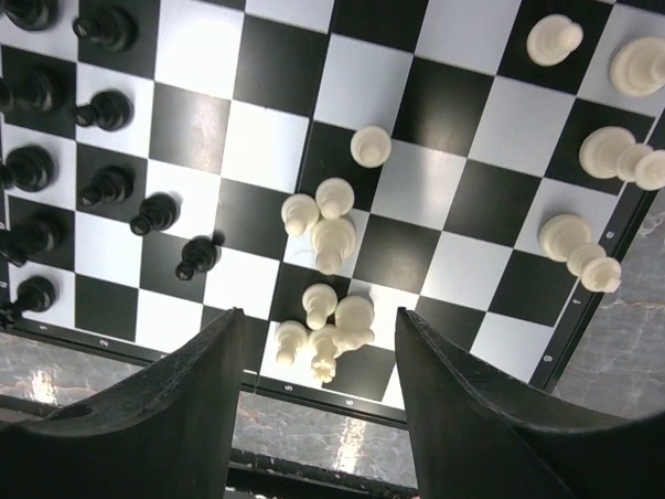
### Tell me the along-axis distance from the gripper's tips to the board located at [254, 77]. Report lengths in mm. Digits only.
92

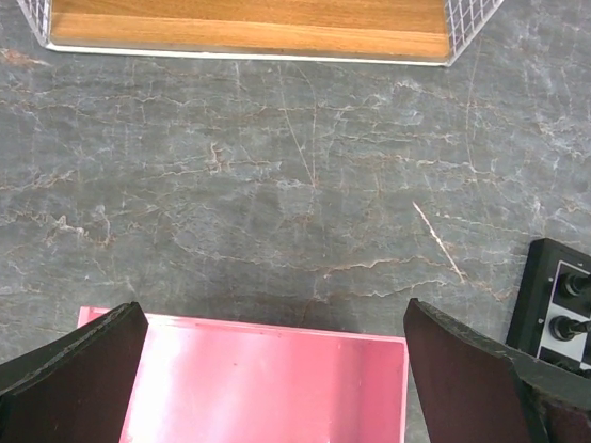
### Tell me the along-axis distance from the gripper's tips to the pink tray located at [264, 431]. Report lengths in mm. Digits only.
19

